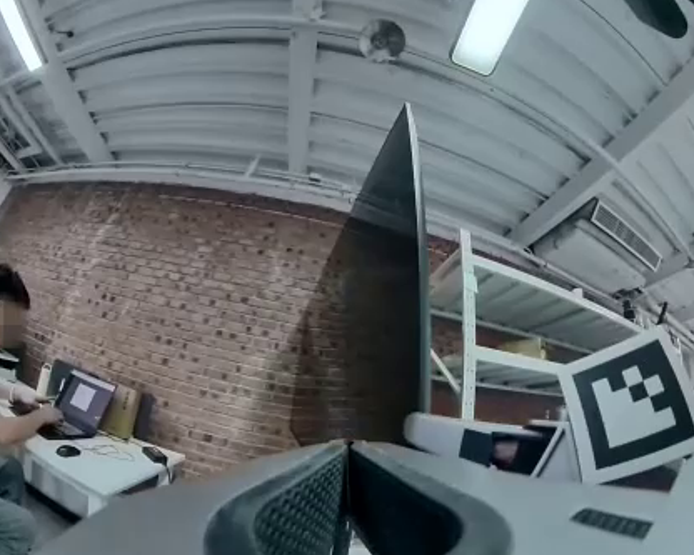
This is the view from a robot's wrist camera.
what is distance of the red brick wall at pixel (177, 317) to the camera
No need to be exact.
54 inches.
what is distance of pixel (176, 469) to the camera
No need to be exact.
38 inches.
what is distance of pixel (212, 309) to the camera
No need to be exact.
56 inches.
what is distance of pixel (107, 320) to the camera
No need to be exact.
50 inches.
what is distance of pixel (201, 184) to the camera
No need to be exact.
73 inches.
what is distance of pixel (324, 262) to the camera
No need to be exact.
67 inches.
